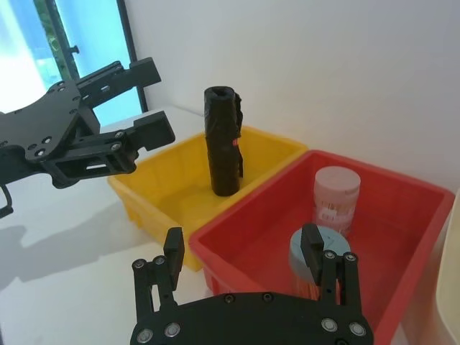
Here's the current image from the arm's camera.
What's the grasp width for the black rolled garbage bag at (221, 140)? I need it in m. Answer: That'd be about 0.046 m.
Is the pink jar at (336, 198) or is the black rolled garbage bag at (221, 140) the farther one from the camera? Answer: The black rolled garbage bag, by depth.
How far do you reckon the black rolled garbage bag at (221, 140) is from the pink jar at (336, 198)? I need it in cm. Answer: Approximately 16.9 cm.
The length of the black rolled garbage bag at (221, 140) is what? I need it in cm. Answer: About 16.7 cm.
